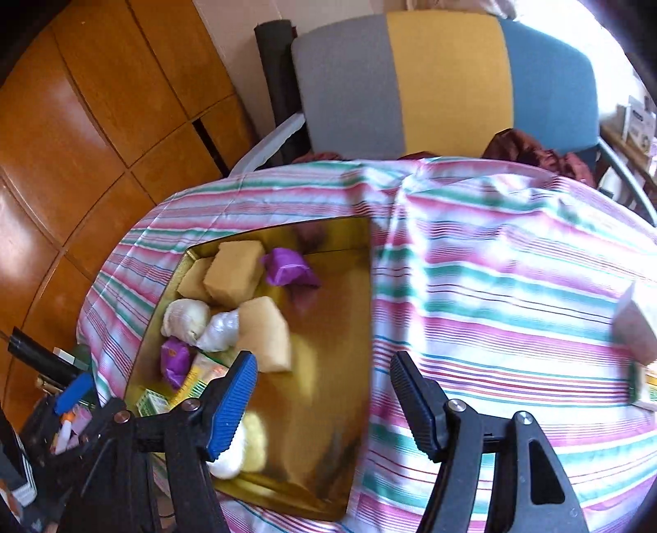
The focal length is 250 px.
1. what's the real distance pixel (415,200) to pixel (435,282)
5.4 inches
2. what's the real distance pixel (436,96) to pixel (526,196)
22.3 inches
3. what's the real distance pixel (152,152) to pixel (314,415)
42.7 inches
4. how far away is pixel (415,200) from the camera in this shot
12.6 inches
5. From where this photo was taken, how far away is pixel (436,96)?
22.3 inches
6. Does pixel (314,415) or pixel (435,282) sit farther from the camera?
pixel (435,282)
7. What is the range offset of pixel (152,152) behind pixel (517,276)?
20.4 inches
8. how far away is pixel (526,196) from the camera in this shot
10.1 inches
